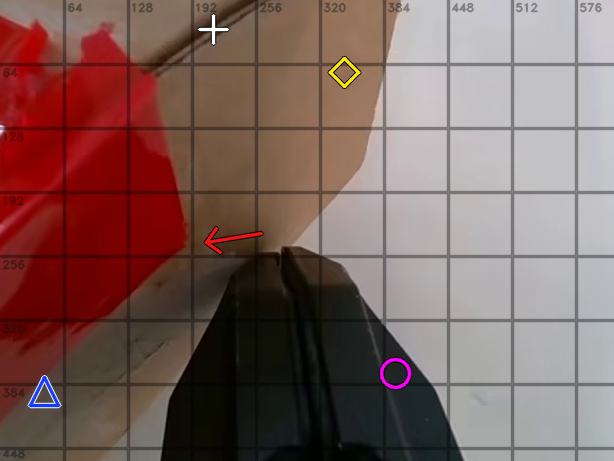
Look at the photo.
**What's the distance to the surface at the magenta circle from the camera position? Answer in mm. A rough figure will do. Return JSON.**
{"estimate_mm": 66}

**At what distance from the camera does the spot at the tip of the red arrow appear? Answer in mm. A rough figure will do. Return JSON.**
{"estimate_mm": 78}

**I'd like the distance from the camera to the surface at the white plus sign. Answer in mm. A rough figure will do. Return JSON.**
{"estimate_mm": 60}

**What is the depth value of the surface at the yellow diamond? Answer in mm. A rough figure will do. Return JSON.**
{"estimate_mm": 93}

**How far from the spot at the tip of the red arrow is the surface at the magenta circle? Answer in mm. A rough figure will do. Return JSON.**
{"estimate_mm": 31}

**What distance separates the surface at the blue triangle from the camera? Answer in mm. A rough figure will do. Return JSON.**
{"estimate_mm": 63}

